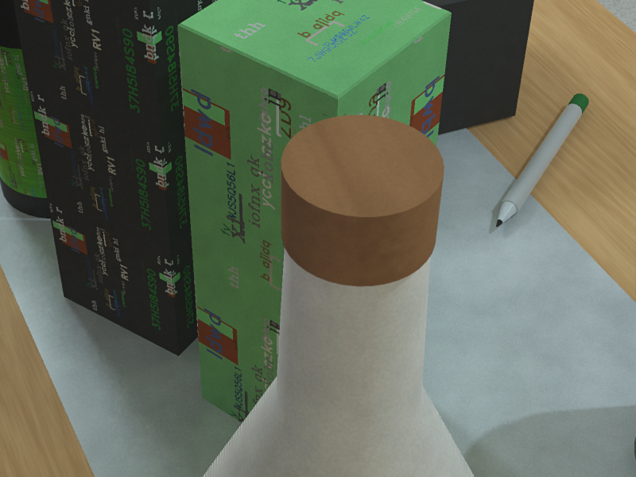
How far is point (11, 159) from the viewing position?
2.093 feet

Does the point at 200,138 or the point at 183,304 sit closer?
the point at 200,138

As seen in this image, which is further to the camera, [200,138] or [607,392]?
[607,392]

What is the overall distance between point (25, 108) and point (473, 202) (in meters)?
0.251

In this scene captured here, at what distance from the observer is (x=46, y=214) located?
65.8 centimetres

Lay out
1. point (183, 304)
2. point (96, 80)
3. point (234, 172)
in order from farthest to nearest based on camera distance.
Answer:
point (183, 304) > point (96, 80) > point (234, 172)

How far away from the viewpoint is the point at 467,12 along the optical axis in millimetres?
670

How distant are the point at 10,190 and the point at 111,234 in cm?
12.6

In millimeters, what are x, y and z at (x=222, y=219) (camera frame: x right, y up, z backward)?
(-38, 8, -477)

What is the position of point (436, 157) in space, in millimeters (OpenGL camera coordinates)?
(22, 15, -222)

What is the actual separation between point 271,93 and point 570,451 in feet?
0.781

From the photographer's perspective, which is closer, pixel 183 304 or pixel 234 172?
pixel 234 172

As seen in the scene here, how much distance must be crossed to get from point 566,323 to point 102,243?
0.774 ft

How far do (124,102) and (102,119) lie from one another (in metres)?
0.020

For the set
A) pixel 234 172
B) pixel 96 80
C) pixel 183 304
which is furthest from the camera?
pixel 183 304

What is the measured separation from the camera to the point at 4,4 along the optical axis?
22.54 inches

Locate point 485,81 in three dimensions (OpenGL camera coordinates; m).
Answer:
(0.099, 0.093, -0.710)

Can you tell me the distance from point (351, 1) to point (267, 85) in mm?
52

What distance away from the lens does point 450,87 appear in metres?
0.702

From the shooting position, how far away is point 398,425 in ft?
0.828

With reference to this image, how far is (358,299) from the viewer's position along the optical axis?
224mm

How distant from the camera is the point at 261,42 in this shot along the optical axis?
42.1cm

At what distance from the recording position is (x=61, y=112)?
52.4 centimetres
